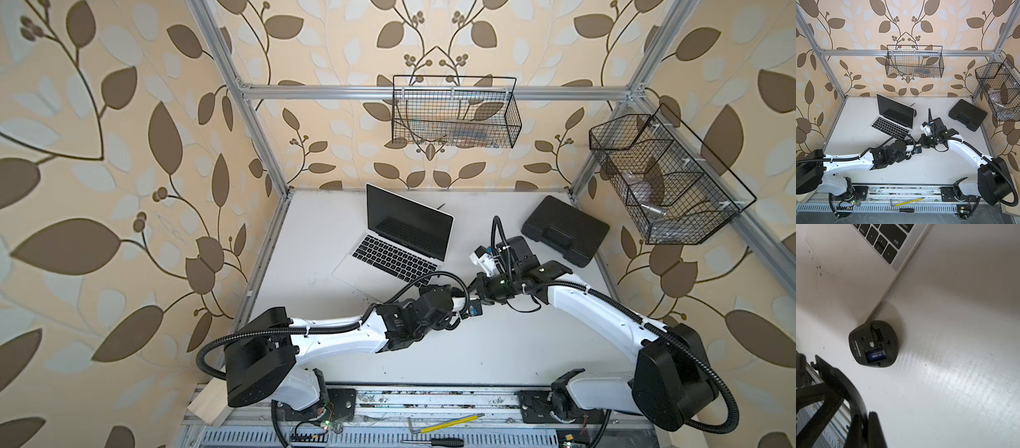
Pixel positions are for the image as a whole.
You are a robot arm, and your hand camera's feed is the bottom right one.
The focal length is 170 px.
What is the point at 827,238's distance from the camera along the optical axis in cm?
25.5

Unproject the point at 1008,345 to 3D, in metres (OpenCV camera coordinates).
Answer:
(0.080, 0.007, 0.171)

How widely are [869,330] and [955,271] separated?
0.111 metres

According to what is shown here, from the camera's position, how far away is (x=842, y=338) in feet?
0.922

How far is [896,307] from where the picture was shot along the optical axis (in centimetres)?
21.5

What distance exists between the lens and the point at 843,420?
31.6 centimetres

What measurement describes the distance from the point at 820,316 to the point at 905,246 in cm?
21.6

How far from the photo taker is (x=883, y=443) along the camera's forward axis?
0.245 feet

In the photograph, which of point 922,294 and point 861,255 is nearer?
point 922,294

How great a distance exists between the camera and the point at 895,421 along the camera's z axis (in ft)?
0.818

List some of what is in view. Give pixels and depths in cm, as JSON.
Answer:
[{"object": "laptop", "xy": [839, 260], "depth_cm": 25.0}]

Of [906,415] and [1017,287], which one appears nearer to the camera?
[1017,287]

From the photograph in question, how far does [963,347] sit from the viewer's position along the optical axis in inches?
7.38

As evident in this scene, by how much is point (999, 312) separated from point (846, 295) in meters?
0.198

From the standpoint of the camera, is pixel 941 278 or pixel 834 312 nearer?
pixel 941 278

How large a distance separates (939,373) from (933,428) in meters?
0.067

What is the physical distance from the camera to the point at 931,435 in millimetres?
223

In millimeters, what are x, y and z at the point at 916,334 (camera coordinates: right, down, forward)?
(8, -2, 208)
